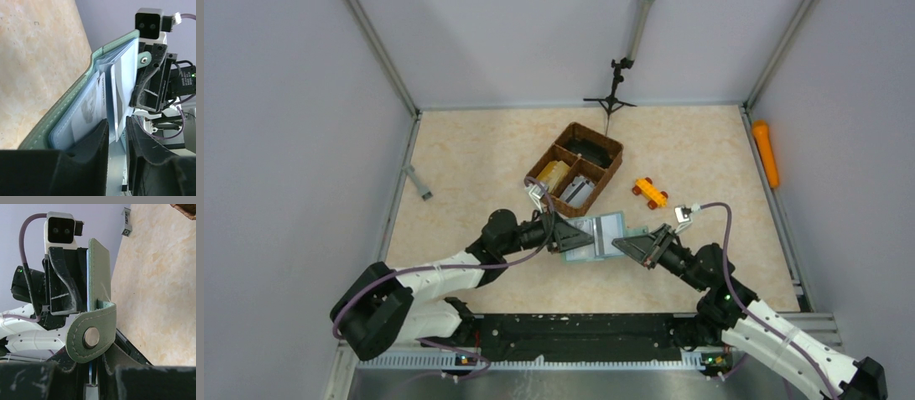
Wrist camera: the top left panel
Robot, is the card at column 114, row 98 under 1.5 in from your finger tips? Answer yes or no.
Yes.
